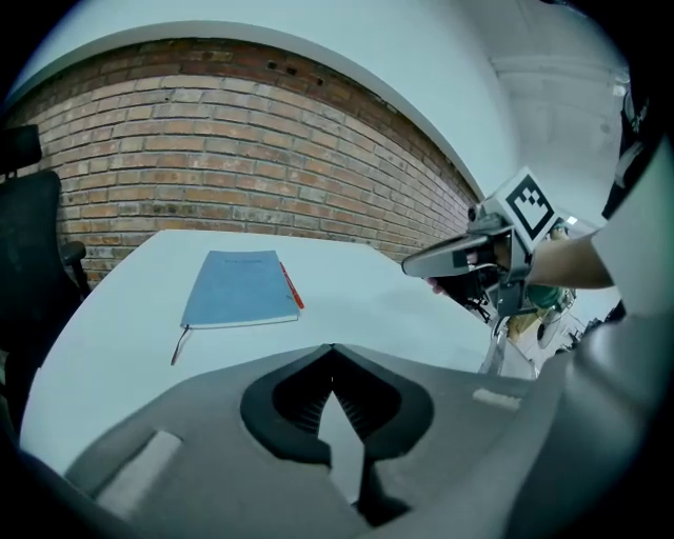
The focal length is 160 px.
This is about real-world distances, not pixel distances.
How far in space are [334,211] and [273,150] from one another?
1.182ft

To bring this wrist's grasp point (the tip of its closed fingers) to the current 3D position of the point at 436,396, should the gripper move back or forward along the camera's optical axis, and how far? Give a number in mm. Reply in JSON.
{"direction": "back", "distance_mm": 69}

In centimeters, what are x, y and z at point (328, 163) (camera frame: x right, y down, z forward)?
(-2.1, -43.1, 59.8)

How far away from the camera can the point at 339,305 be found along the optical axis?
27.4cm

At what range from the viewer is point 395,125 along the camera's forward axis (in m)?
0.62

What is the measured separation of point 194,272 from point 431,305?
0.52 meters

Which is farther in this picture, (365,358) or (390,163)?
(390,163)

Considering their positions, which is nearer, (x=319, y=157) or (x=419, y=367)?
(x=419, y=367)

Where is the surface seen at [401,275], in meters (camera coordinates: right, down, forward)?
(0.223, 0.027, 0.496)

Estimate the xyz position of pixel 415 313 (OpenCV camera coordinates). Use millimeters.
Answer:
(176, 99, 312)

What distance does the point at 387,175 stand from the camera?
741 millimetres

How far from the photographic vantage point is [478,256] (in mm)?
138

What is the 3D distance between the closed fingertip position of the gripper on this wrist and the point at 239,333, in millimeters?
135

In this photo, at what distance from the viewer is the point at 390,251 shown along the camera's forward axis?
101.0cm

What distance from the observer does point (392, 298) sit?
34.5cm

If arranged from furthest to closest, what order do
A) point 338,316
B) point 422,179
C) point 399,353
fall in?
point 422,179 → point 338,316 → point 399,353

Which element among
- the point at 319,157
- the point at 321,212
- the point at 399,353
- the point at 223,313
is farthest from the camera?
the point at 321,212

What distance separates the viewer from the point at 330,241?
2.045 ft

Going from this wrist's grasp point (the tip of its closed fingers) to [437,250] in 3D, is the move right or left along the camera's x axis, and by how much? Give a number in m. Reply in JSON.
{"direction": "right", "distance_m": 0.111}

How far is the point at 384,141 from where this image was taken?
2.121 ft

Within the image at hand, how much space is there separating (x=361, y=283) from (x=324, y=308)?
0.469ft

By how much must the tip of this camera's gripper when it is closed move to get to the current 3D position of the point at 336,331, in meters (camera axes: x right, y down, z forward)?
(-0.003, 0.039, 0.109)

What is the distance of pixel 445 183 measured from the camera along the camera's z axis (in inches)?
38.42

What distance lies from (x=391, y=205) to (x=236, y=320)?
35.68 inches

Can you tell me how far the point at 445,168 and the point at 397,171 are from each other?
0.53 m

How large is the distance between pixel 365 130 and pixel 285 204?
0.50 metres

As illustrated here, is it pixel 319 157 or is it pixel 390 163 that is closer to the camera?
pixel 319 157
